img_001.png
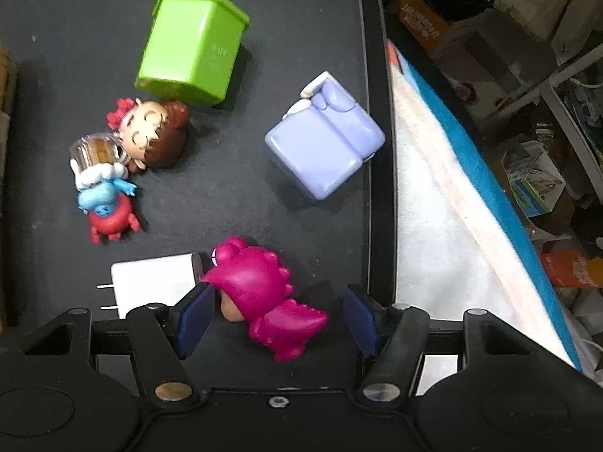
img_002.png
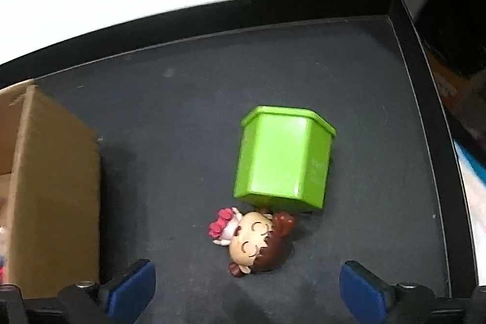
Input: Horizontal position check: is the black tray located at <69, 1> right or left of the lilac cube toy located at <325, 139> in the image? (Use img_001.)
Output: Left.
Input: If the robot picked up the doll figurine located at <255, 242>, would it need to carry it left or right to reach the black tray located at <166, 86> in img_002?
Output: Left.
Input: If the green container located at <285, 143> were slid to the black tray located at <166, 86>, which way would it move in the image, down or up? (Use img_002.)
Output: Up.
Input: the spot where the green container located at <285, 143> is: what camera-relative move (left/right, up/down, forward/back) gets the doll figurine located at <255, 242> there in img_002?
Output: Right by 1.6 centimeters, up by 5.3 centimeters, back by 0.3 centimeters.
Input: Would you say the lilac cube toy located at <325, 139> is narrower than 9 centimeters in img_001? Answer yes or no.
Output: Yes.
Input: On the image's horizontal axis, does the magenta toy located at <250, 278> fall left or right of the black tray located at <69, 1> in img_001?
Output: Right.
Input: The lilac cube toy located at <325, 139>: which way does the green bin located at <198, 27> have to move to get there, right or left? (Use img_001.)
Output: Right.
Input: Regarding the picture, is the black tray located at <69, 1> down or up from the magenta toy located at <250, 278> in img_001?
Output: Up.
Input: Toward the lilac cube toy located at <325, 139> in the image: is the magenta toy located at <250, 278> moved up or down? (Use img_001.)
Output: Up.
